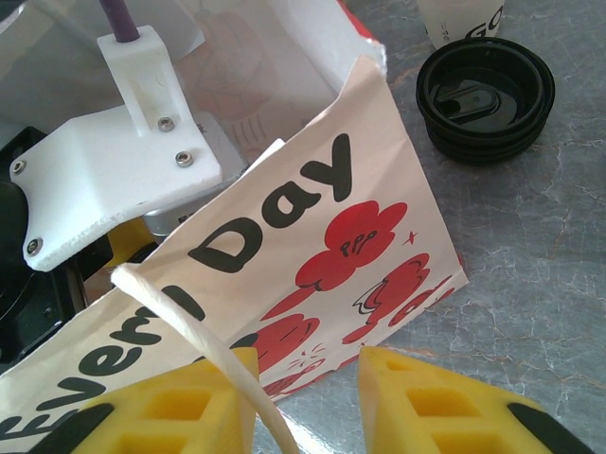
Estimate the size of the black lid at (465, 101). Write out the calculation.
Physical span ≈ 9.0 cm
Endpoints: (417, 101), (553, 101)
Span in the image = 553 - 417 = 136 px
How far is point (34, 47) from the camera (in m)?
0.135
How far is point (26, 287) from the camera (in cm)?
12.3
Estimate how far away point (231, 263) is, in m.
0.099
